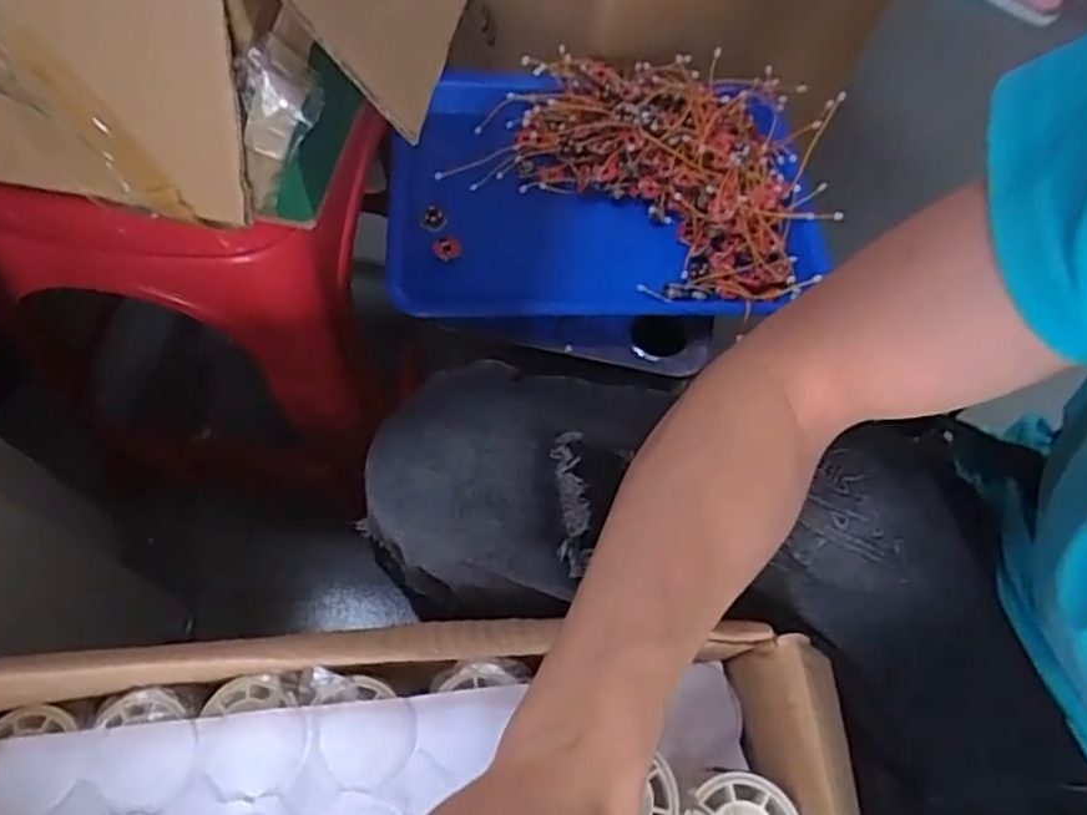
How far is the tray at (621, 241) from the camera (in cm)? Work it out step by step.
Endpoints: (388, 230), (825, 233)
Real size ~ 35.3 cm
Apparent size = sqrt((825 - 388)**2 + (233 - 230)**2) = 437 px
Focal length ~ 750 px
Depth = focal length * real size / apparent size = 750 * 35.3 / 437 = 60.6 cm
